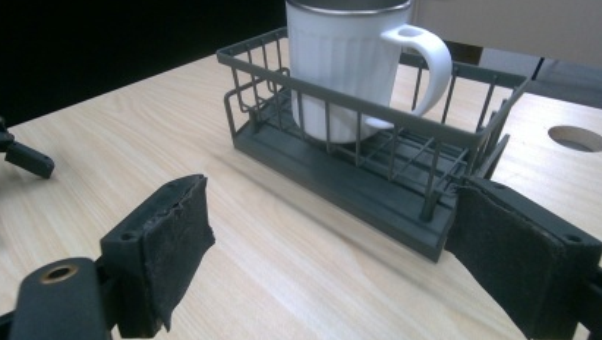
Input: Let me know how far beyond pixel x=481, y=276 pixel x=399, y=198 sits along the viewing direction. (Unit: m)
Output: Along the depth axis, pixel x=399, y=198 lies beyond pixel x=481, y=276 by 0.161 m.
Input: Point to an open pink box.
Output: There isn't an open pink box in this view.
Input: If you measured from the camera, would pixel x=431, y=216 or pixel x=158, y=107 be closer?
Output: Of the two, pixel x=431, y=216 and pixel x=158, y=107, the one nearest the camera is pixel x=431, y=216.
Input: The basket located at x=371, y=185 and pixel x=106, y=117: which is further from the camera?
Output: Checking the basket located at x=371, y=185 against pixel x=106, y=117, the farther from the camera turns out to be pixel x=106, y=117.
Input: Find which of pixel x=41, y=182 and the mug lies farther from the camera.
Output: Between pixel x=41, y=182 and the mug, the more distant from the lens is pixel x=41, y=182.
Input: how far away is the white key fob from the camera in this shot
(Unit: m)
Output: I can't spot any white key fob.
